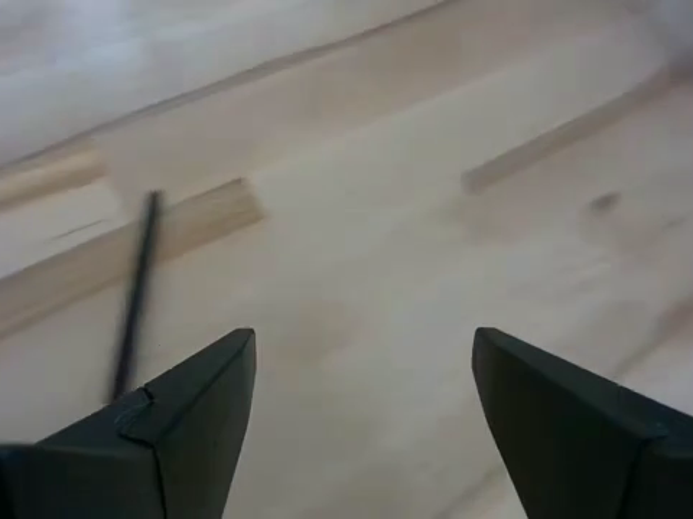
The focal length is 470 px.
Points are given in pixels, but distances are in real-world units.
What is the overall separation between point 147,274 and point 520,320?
6.45 inches

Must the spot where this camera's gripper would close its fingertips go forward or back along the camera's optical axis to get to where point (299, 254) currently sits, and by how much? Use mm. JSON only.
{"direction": "forward", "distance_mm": 93}

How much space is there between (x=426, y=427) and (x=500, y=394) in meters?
0.11

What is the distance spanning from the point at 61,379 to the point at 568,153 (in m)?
0.26

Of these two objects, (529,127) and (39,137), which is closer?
(39,137)

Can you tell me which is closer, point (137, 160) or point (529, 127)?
point (137, 160)

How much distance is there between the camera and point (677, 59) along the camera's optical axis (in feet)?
0.96

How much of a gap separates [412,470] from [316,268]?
90 mm

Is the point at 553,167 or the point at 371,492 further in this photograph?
the point at 553,167

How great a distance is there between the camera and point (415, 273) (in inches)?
8.33

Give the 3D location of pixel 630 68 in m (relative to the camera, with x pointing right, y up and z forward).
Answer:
(0.167, 0.113, 0.282)

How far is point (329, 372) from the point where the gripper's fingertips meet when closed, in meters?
0.09

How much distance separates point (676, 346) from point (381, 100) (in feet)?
0.61

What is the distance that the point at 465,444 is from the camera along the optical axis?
194mm

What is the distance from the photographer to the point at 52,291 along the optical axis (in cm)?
17.5

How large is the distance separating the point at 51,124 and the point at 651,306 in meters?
0.29

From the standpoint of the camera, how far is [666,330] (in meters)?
0.23

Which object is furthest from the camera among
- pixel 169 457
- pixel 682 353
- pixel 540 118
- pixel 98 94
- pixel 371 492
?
pixel 540 118

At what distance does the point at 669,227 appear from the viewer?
25.2cm

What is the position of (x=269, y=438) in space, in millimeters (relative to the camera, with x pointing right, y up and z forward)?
(-30, -69, 177)

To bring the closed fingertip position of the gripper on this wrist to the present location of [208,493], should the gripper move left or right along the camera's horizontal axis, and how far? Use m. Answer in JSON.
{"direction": "left", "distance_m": 0.028}

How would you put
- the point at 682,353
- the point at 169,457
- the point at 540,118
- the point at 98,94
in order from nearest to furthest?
the point at 169,457, the point at 98,94, the point at 682,353, the point at 540,118

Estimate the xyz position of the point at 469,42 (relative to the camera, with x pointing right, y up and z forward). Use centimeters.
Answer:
(6.8, 12.0, 26.1)

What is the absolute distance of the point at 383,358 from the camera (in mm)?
197

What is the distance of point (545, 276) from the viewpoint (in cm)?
22.7

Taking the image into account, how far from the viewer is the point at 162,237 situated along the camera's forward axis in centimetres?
19.1

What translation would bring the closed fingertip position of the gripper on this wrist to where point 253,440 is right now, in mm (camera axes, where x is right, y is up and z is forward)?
(-41, -49, 66)
